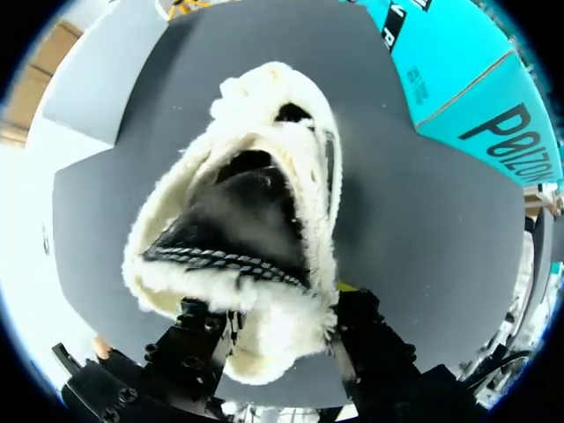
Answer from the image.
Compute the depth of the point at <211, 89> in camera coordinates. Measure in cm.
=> about 16.6 centimetres
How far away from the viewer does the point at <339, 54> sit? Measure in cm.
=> about 15.9 centimetres
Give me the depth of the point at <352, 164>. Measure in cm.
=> about 15.4 centimetres
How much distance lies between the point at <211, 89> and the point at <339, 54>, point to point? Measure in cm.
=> about 15.6 centimetres
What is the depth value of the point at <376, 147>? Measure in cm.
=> about 15.3 centimetres
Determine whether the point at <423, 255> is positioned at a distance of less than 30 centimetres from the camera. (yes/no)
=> yes
